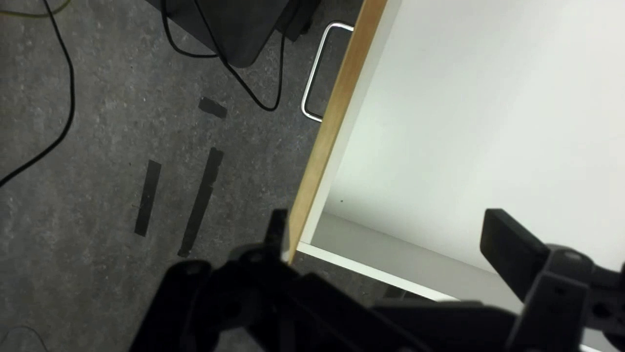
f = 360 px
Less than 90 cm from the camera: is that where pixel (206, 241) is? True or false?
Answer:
False
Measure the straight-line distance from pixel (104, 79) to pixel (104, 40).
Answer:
About 123 mm.
